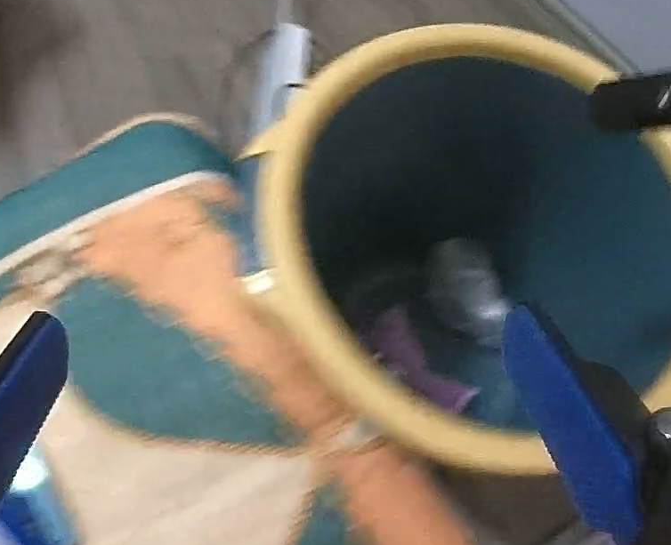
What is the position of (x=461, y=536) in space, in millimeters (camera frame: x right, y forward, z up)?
(57, 223, -121)

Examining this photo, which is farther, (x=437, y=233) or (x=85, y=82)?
(x=85, y=82)

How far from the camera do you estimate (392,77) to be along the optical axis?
308 mm

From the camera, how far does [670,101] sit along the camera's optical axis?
134 mm

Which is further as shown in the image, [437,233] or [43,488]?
[437,233]

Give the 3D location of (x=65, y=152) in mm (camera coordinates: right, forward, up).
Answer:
(-319, 579, 133)

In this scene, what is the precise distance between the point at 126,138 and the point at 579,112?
0.288 meters

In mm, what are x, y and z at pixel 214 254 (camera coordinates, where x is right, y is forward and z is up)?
(-60, 270, 8)

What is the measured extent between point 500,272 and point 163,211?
0.319 meters

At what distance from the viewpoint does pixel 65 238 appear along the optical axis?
0.861 feet

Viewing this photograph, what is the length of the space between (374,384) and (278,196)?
3.78 inches

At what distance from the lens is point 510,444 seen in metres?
0.207

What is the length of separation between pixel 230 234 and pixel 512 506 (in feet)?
1.163

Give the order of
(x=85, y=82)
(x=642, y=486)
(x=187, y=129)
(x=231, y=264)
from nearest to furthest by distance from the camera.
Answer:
(x=642, y=486)
(x=231, y=264)
(x=187, y=129)
(x=85, y=82)

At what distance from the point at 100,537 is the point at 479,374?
356mm

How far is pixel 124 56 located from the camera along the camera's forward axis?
0.652 metres

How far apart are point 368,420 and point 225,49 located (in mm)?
589

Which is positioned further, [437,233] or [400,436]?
[437,233]

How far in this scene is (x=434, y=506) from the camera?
0.227 metres

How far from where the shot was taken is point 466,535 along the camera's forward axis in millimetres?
225

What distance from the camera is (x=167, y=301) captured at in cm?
25.8

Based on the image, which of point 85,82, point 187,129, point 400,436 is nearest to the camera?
point 400,436

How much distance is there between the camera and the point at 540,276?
0.447 m
